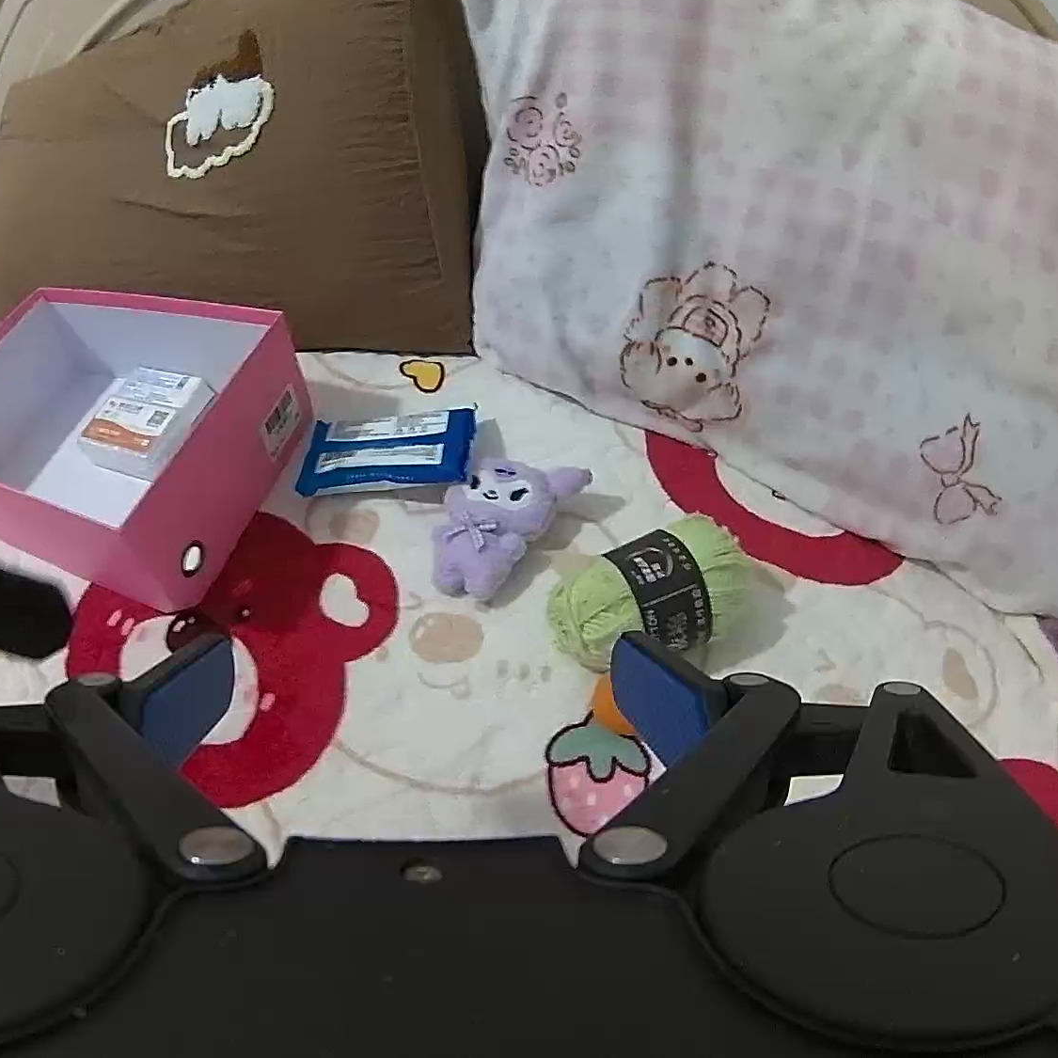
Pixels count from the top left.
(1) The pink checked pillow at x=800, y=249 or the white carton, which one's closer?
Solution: The pink checked pillow is the nearer one.
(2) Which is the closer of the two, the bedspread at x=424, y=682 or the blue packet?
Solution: The bedspread is the nearer one.
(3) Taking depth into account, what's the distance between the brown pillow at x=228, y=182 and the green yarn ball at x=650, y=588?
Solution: I get 45.0 cm.
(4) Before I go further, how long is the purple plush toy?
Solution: My estimate is 9.9 cm.
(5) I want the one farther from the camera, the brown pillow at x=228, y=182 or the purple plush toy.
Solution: It would be the brown pillow.
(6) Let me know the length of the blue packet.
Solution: I make the blue packet about 11.9 cm.
